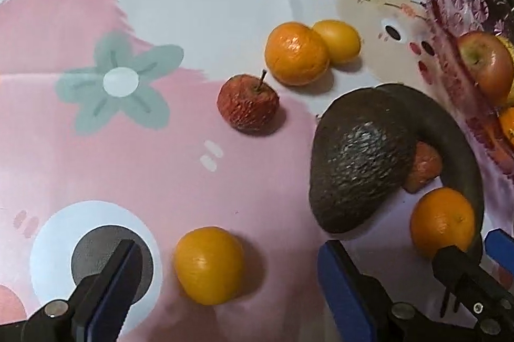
> Would sliding the red apple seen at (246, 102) leftward in the image start closing the horizontal gap to the pebbly avocado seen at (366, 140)?
no
> With 12 o'clock as straight ahead, which is closer to the direction of the pebbly avocado for a viewer at the camera looking where it looks: 9 o'clock or 3 o'clock?
3 o'clock
